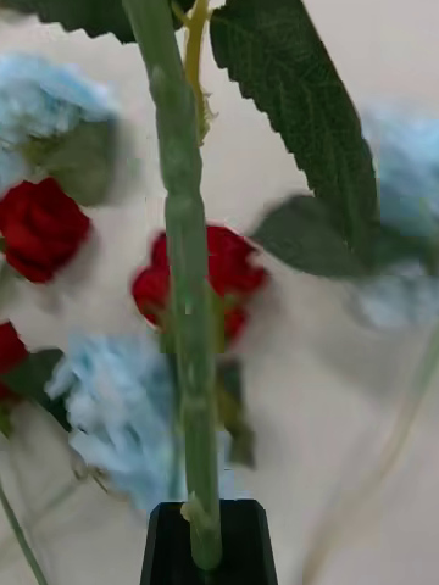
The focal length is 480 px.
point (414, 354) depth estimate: 30.7 centimetres
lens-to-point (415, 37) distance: 36.1 centimetres
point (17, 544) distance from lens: 37.8 centimetres
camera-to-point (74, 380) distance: 31.4 centimetres
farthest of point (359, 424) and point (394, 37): point (394, 37)
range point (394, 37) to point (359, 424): 29.2 centimetres
